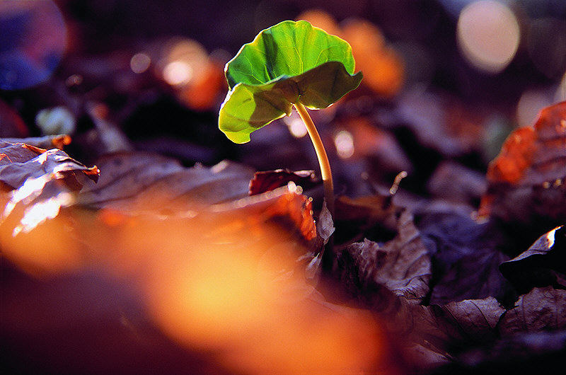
(1) Which one is deeper in the image, the dry brown leaf at (388, 266) or pixel (264, 284)? Tell me briefly.
Solution: I'd go with the dry brown leaf at (388, 266).
(2) If I'm looking through this camera, how far away is pixel (450, 252)? Roughly is fine. Tell me briefly.
Solution: Its depth is about 15 cm.
(3) Which lies at a shorter distance from the camera: pixel (535, 211) or the plant stem at (318, 155)? Tell me briefly.
Solution: The plant stem at (318, 155) is the nearer one.
(4) depth from camera for pixel (58, 278)
Roughly is fine. Tell me briefly.
Solution: Approximately 10 cm.
(5) How far from the plant stem at (318, 155) is the dry brown leaf at (388, 266)? Roughly is fine. Tell me briefly.
Solution: Somewhere around 4 cm.
